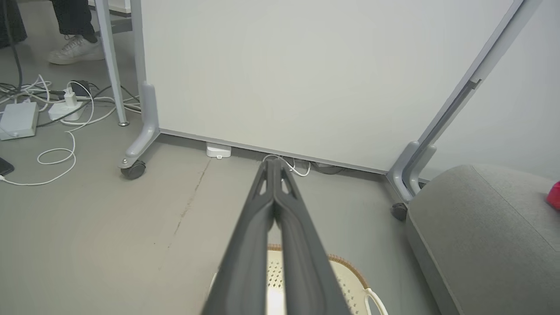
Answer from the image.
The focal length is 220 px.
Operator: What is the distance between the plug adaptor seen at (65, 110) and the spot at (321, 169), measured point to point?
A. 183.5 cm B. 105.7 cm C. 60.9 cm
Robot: B.
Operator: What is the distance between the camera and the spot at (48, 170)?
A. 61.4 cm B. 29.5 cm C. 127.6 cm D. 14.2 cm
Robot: A.
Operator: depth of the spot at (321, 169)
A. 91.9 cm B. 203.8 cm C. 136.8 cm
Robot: A.
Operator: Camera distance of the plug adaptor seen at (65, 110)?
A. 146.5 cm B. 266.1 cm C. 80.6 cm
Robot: C.
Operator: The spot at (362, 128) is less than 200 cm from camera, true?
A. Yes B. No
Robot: A.
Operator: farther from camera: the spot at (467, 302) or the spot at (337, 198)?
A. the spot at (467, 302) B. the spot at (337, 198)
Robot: B.
